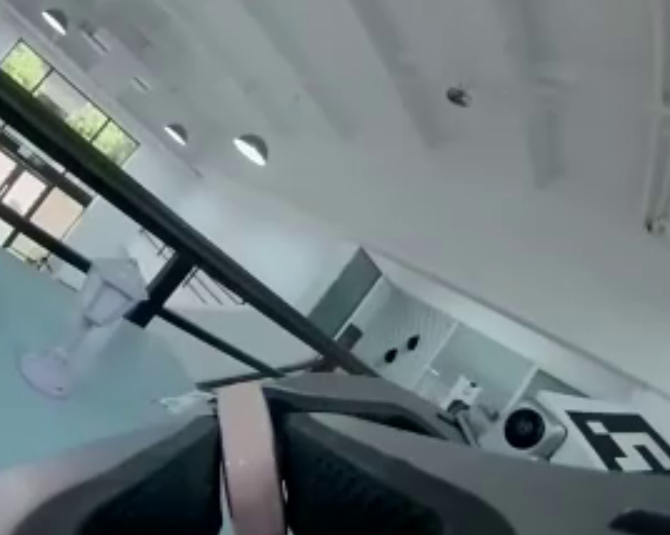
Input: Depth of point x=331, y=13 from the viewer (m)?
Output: 3.514 m.
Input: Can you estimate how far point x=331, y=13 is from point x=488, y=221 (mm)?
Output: 2828 mm.
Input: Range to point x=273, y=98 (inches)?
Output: 213.4 in.
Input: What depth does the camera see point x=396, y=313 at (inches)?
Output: 237.1 in.
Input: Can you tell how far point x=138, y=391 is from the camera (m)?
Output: 0.577 m.
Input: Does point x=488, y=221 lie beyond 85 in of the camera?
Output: Yes.
